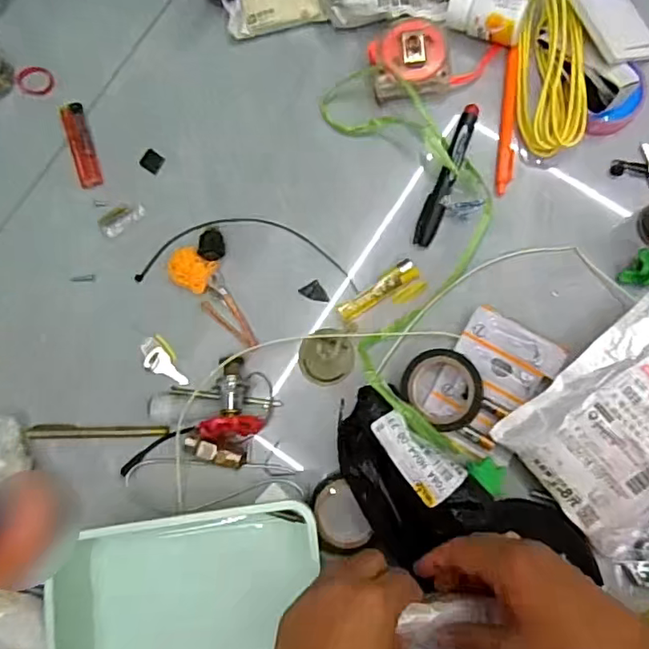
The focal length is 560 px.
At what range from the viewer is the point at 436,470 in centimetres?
42.4

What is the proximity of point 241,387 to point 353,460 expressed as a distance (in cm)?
11.0

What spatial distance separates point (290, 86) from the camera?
0.508 metres

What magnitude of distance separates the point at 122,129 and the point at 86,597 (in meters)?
0.399

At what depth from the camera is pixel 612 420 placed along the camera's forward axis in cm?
42.5

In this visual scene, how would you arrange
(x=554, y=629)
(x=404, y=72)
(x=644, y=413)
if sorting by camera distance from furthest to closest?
(x=404, y=72)
(x=644, y=413)
(x=554, y=629)

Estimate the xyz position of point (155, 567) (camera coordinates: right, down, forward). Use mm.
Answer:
(-144, 207, 512)

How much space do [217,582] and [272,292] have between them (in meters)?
0.272

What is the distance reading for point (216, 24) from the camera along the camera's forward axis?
51.6 cm

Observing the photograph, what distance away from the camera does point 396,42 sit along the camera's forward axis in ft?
1.563

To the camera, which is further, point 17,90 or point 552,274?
point 17,90

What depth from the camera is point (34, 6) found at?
21.46 inches

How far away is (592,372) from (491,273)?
0.374 ft

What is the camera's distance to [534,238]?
0.481m

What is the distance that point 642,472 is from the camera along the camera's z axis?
1.377 feet

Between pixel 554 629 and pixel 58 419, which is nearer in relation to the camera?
pixel 554 629

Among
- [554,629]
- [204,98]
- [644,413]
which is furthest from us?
[204,98]

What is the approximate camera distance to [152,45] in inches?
20.83

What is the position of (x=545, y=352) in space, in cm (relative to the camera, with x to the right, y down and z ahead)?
(18.3, 2.2, 45.7)

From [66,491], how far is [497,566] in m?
0.352

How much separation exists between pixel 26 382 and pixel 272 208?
0.269 metres

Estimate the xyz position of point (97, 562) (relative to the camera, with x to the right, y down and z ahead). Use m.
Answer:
(-0.180, 0.188, 0.478)

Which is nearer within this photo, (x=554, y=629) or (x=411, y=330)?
(x=554, y=629)
